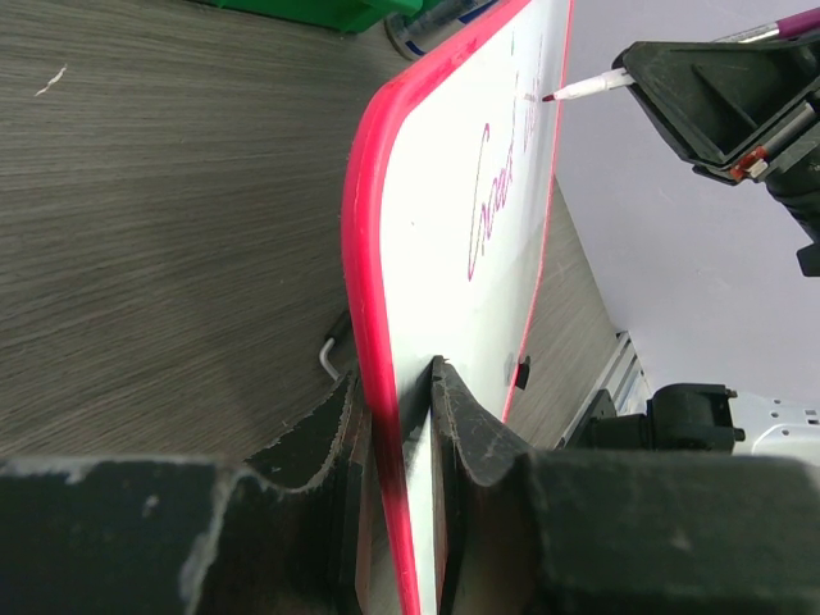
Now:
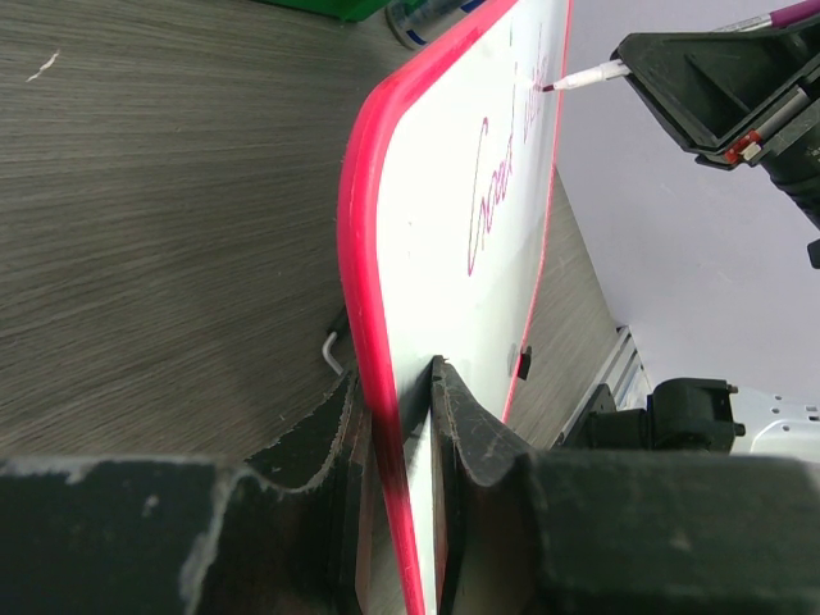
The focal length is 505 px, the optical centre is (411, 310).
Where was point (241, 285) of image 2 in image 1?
[244, 293]
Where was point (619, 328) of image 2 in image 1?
[619, 334]
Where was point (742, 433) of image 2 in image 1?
[742, 438]
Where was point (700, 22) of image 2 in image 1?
[695, 31]
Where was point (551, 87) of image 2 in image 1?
[551, 97]
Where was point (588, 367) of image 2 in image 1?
[588, 372]
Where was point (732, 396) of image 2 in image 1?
[731, 401]
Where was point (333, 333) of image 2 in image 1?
[331, 339]
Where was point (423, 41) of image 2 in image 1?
[422, 52]
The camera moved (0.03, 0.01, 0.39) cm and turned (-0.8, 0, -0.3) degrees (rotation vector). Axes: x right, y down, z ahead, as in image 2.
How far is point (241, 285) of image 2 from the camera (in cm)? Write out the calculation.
Same point in image 1: (244, 293)
Lens distortion: small
Without the rotation = (244, 293) rotated by (0.8, 0, 0.3) degrees = (244, 285)
Shift in x = 244 - 241 = 3 px, too small to triangulate
Depth by eye ≈ 27.8 cm
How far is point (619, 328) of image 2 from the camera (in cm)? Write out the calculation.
Same point in image 1: (619, 334)
Lens distortion: small
Without the rotation = (619, 334) rotated by (0.8, 0, 0.3) degrees = (619, 328)
Shift in x = 619 - 619 = 0 px, too small to triangulate
Depth by eye ≈ 82.8 cm
